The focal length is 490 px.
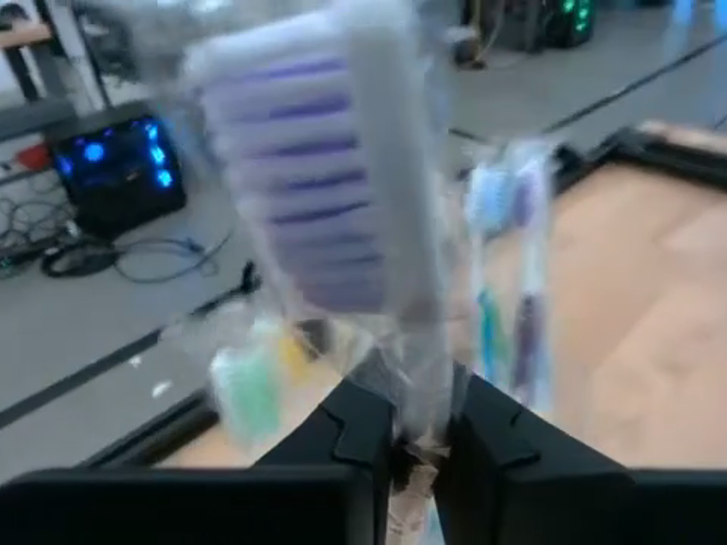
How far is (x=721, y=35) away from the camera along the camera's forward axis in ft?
14.204

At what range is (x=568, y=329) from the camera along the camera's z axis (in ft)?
1.309

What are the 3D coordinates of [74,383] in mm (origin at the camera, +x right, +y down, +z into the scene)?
(-913, 352, 1522)

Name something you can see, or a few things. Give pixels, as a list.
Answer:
- toothbrush (336, 182)

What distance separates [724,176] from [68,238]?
7.648 ft

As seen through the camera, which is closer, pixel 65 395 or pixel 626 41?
pixel 65 395

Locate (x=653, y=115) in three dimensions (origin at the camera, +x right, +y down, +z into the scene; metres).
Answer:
(1.787, -0.967, 3.040)

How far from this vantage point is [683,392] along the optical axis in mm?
342

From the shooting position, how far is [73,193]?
2075 millimetres

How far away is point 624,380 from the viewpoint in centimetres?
35.3

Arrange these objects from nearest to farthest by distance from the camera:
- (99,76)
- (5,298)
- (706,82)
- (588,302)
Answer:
1. (588,302)
2. (5,298)
3. (99,76)
4. (706,82)

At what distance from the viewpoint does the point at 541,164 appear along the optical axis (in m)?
0.220

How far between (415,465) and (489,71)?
4.354m

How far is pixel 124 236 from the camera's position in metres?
2.231

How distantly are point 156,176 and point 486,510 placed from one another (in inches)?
97.72

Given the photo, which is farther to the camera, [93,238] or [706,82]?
[706,82]

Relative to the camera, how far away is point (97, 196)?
7.033ft

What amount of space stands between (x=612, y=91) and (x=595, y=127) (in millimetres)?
739
